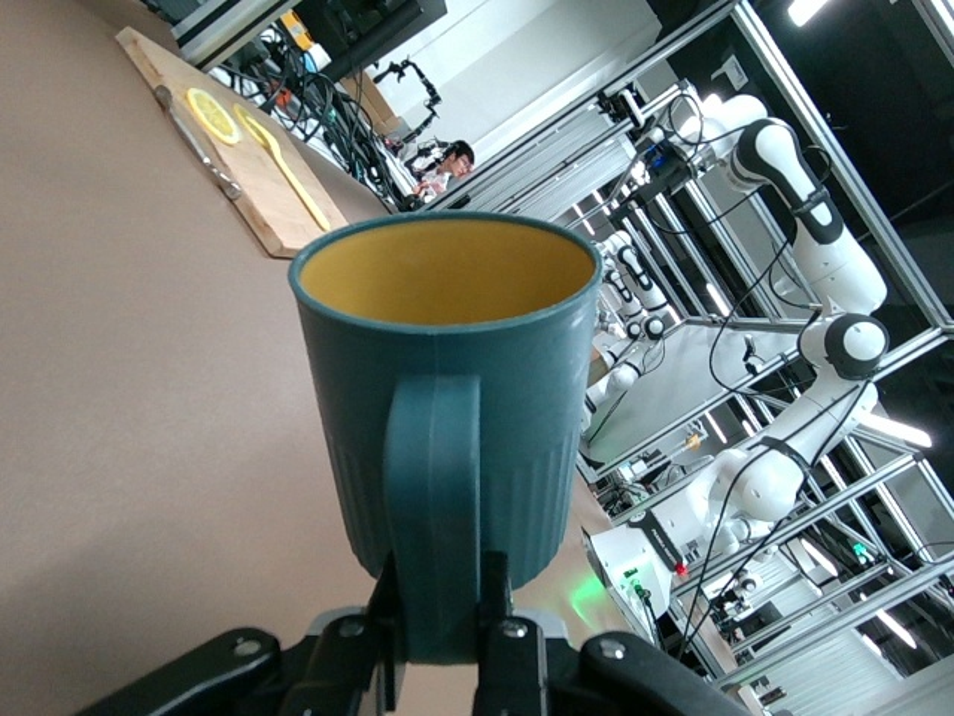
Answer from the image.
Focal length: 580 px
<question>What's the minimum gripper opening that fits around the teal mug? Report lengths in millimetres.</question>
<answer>66</answer>
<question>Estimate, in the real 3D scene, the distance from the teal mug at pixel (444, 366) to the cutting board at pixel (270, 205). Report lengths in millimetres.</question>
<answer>526</answer>
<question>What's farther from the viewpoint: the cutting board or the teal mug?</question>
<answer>cutting board</answer>
